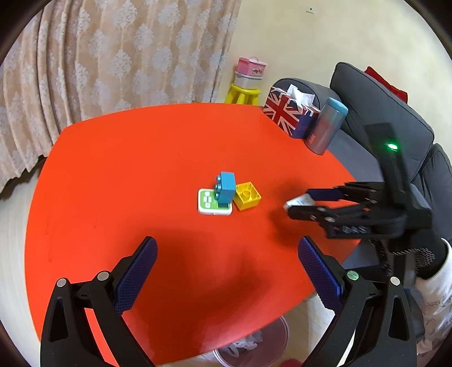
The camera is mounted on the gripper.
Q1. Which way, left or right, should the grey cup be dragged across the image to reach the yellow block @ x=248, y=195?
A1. left

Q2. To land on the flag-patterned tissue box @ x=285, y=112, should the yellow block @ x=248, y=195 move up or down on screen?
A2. up

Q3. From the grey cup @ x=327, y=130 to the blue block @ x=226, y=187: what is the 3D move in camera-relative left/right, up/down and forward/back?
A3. left by 26.5 cm, down by 15.3 cm and back by 15.5 cm

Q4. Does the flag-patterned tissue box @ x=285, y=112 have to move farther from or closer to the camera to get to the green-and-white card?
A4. closer

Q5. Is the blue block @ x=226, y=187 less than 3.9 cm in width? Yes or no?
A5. yes

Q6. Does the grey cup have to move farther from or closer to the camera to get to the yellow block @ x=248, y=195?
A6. closer

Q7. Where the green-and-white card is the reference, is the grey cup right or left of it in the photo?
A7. right

